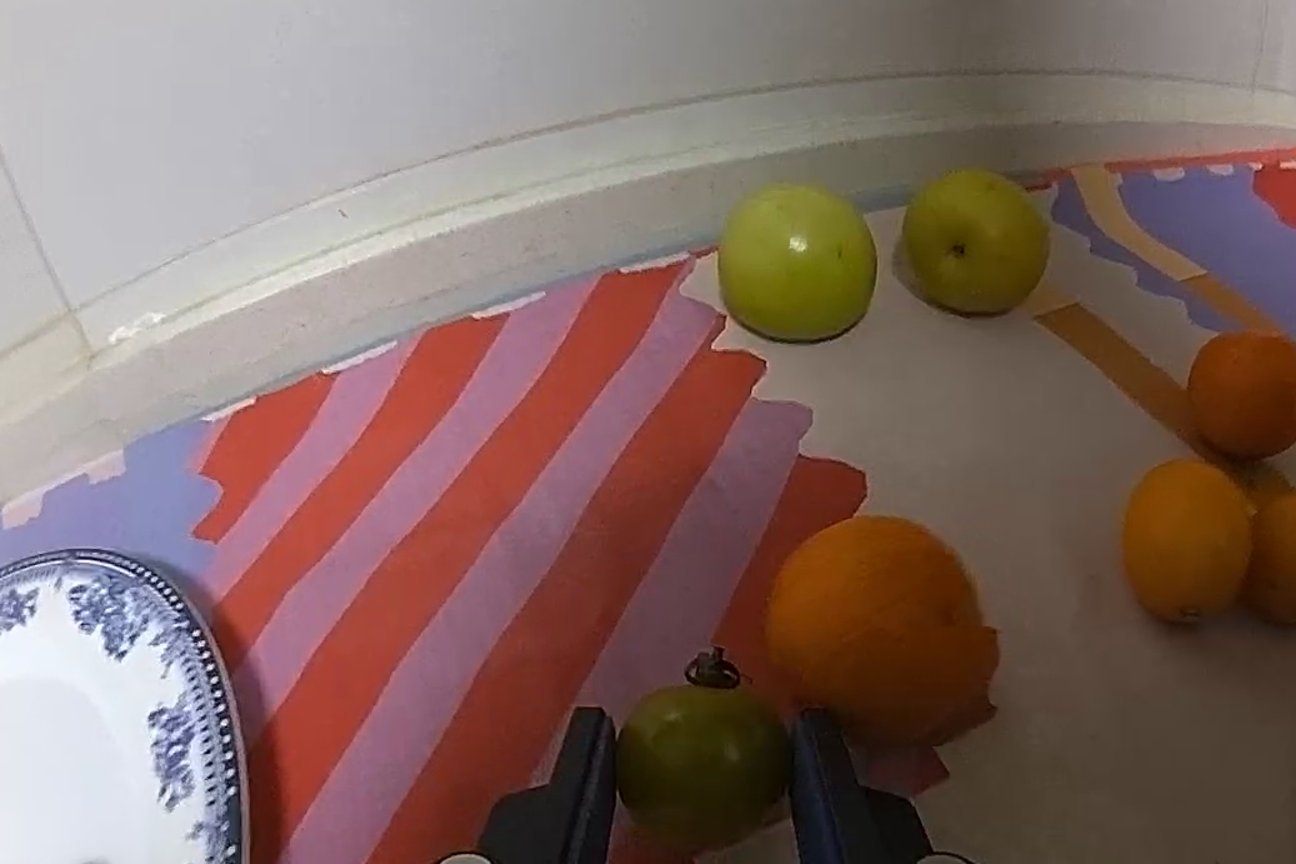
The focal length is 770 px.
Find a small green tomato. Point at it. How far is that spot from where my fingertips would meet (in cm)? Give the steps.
Where the fingertips would meet: at (700, 736), depth ≈ 13.1 cm
Small green tomato: at (702, 764), depth ≈ 10.9 cm
Ahead = object depth − fingertip depth = 10.9 − 13.1 = -2.2 cm
Right of the fingertips ≈ 0.0 cm
Down from the fingertips ≈ -0.1 cm
Total distance = √(ahead² + right² + down²) = √((-2.2)² + 0.0² + (-0.1)²) = 2.2 cm
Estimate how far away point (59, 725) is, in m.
0.145
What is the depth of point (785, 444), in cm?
20.1
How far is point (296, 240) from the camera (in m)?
0.210
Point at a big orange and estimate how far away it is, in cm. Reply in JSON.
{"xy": [874, 632], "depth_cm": 12.0}
